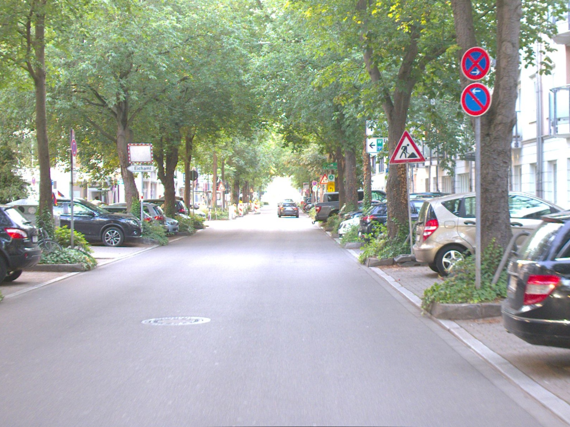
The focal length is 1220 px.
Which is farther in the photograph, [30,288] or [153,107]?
[153,107]

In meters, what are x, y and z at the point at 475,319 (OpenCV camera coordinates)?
(2.29, 1.26, 14.64)

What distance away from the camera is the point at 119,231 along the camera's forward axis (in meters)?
42.4

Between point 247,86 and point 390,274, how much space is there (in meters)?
28.7

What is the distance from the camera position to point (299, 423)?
7.92m

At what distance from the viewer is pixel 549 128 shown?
40879mm

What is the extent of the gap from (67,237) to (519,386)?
66.4 feet

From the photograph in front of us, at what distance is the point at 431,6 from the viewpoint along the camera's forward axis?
23004 millimetres

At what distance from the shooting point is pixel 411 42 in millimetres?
27379

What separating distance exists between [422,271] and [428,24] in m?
5.52

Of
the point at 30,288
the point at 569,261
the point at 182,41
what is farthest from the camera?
the point at 182,41

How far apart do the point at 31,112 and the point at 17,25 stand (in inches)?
747

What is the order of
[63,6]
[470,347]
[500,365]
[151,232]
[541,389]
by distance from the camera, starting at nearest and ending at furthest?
[541,389]
[500,365]
[470,347]
[63,6]
[151,232]

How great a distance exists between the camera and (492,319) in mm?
14440

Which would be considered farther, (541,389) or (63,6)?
(63,6)

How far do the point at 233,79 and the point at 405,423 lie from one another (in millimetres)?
46596

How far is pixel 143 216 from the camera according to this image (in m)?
42.7

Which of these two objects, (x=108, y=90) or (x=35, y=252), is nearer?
(x=35, y=252)

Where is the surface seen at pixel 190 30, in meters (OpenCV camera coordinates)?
(-3.15, -6.09, 40.76)

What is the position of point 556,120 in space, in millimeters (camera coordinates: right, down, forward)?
(9003, -3059, 40375)

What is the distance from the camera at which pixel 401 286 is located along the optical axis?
2054cm

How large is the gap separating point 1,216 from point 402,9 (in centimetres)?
953

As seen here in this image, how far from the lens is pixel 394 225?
30.1 metres
